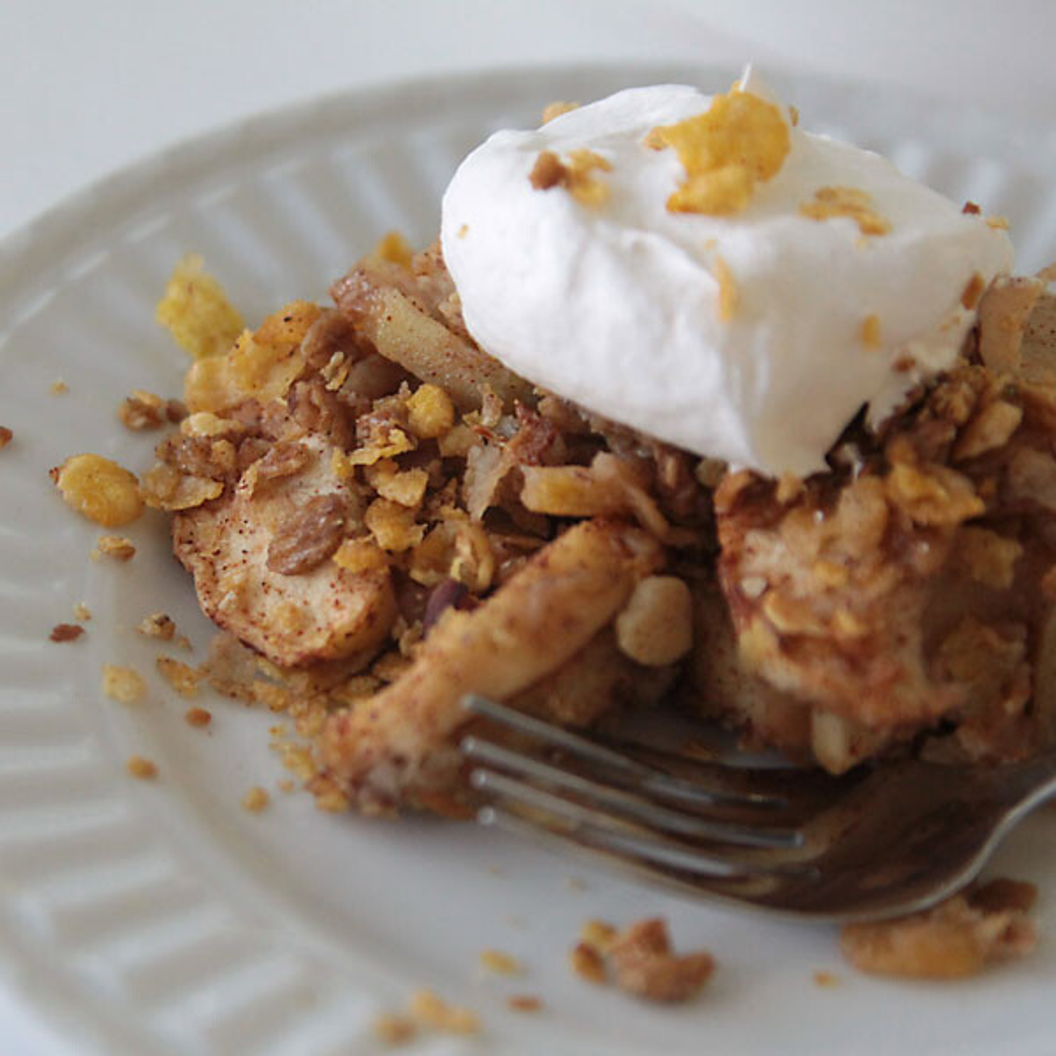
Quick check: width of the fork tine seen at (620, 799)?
0.3 cm
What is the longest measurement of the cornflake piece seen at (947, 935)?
2.2 cm
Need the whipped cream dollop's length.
6.6 cm
